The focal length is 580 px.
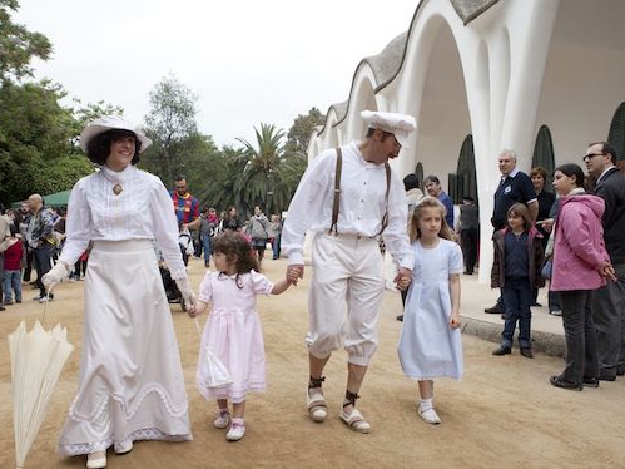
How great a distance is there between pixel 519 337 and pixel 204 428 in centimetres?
383

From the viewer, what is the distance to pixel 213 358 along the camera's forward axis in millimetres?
3620

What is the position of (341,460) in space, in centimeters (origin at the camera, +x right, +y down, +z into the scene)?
(16, 128, 327)

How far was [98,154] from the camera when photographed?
3.57m

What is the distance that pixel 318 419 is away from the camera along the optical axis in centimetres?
392

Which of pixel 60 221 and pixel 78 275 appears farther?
pixel 78 275

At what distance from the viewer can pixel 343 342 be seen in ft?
12.8

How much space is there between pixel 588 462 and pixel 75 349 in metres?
5.09

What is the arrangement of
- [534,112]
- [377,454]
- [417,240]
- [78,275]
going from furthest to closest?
[78,275] > [534,112] > [417,240] > [377,454]

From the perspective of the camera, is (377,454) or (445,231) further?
(445,231)

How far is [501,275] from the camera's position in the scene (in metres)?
6.18

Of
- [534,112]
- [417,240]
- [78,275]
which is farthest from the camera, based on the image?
[78,275]

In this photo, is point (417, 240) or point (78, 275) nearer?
point (417, 240)

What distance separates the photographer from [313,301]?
153 inches

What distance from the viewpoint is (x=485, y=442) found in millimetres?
3618

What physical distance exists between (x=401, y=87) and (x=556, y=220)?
1296 cm

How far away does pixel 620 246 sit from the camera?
509cm

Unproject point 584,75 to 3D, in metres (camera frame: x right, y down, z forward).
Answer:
(6.67, -3.89, 14.31)

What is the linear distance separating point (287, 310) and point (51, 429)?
18.3 feet

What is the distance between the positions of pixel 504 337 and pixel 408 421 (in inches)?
103

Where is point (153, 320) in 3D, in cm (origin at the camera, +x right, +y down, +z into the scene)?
(-97, 52, 350)

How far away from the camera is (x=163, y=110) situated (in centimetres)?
5091

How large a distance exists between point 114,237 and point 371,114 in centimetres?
186
